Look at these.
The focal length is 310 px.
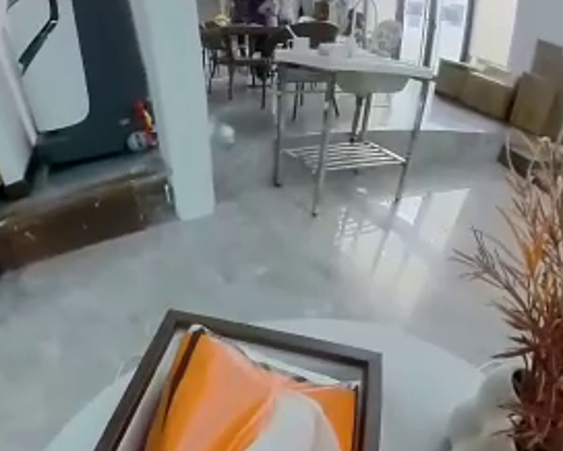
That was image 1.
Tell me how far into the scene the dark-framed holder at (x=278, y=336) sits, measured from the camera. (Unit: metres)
approx. 0.17 meters
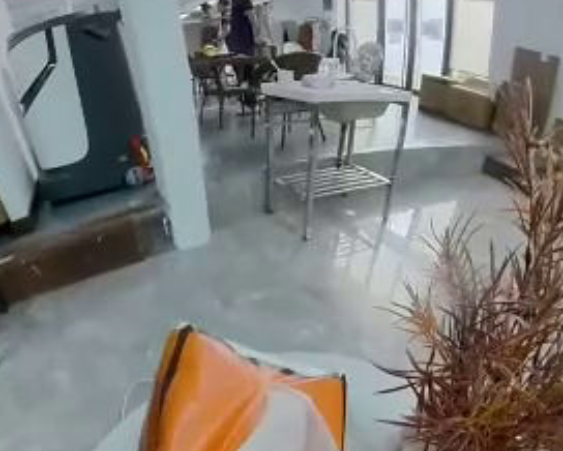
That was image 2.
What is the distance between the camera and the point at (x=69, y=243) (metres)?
approx. 1.36 meters
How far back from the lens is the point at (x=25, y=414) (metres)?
approx. 0.75 meters
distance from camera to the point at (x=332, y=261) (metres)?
approx. 1.72 meters
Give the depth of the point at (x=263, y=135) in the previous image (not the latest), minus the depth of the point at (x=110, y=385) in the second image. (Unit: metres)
1.10 meters
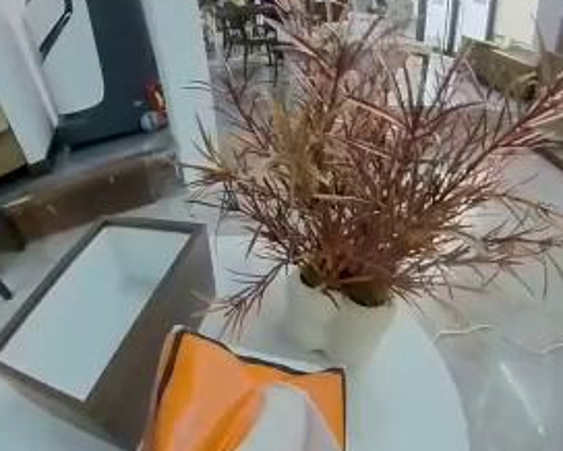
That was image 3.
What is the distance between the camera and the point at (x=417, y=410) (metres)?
approx. 0.24 meters
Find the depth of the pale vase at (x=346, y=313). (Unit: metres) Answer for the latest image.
approx. 0.24 meters
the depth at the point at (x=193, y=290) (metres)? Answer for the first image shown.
approx. 1.25 meters
